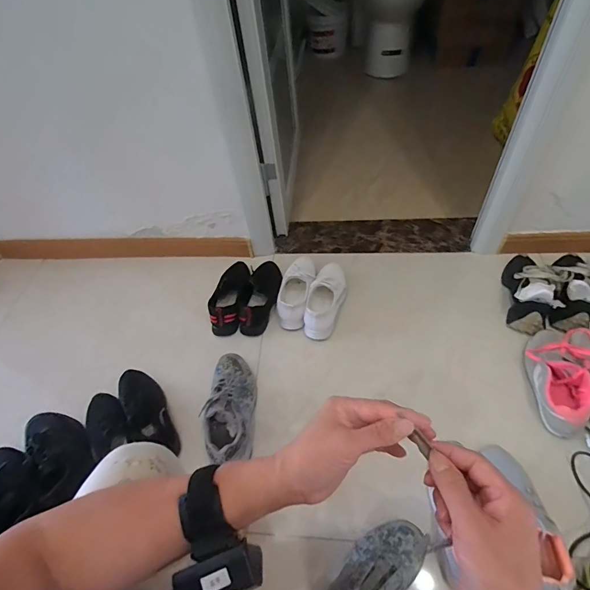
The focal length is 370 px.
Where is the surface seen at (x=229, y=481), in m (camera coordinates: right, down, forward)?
(-0.056, 0.159, 0.321)

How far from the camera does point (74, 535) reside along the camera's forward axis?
29.8 centimetres

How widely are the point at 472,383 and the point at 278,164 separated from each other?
0.792 meters

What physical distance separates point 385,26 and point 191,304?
188.6 centimetres

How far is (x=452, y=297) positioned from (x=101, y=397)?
3.208 feet

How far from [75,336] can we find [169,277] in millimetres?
310

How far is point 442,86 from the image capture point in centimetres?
213.8

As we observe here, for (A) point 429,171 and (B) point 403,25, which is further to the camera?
(B) point 403,25

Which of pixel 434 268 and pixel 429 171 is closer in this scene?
pixel 434 268

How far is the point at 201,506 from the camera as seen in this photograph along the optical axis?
31.4cm

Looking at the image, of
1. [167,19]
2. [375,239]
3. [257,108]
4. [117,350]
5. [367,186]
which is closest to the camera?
[167,19]

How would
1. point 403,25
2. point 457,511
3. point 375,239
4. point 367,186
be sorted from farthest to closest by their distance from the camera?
point 403,25 → point 367,186 → point 375,239 → point 457,511

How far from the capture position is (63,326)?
110.2 cm

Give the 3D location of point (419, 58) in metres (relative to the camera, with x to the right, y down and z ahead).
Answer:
(0.697, -1.324, 2.093)

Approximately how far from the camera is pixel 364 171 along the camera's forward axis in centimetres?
153.6

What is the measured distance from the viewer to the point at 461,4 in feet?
6.269

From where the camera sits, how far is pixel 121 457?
400mm

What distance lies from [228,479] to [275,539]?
52.9cm

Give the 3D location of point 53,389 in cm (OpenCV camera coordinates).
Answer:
(-65.1, 25.4, 101.3)

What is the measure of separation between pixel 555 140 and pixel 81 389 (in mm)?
1322

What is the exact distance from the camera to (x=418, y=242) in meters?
1.208

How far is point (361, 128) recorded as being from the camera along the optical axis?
5.563 ft

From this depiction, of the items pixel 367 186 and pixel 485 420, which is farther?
pixel 367 186
